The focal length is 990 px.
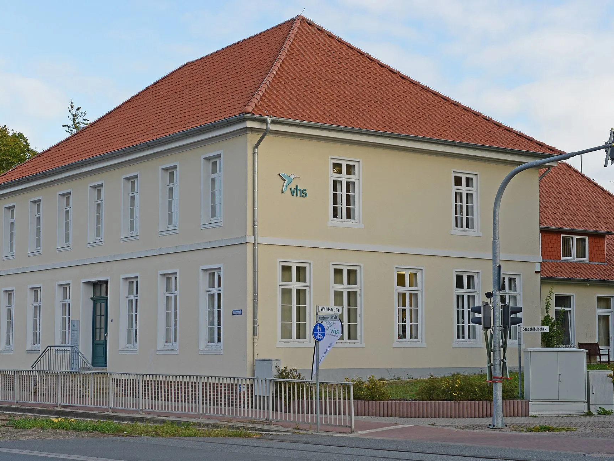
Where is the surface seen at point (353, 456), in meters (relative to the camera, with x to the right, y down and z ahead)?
(0.68, 3.28, 14.38)

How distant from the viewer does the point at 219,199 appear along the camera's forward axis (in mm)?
26707

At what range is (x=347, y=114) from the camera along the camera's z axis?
2776 centimetres

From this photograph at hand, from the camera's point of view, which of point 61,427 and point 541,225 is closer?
point 61,427

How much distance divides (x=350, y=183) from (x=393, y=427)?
395 inches

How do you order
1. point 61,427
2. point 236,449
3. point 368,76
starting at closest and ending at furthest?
point 236,449, point 61,427, point 368,76

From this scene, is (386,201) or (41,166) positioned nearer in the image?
(386,201)

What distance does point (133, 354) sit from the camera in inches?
1151

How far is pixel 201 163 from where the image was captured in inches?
1072

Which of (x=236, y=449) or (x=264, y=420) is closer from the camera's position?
(x=236, y=449)

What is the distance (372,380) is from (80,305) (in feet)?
43.4

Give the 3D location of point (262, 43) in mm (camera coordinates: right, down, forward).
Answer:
(-1418, -5985, 31572)

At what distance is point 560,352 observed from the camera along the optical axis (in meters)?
22.1

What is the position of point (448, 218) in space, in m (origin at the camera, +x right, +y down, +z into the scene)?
(4.24, -0.35, 29.55)

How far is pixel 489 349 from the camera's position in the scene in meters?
22.0

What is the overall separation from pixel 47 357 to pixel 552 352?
57.9 ft

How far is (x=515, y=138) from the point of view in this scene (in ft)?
104

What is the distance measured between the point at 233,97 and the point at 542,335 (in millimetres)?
13371

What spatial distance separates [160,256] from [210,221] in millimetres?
2622

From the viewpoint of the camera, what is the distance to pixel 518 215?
31048mm

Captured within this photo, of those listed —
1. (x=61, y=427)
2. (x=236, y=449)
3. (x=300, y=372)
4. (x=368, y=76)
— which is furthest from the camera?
(x=368, y=76)

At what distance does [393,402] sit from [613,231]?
20.4m

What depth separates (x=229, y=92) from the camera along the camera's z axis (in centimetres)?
2818
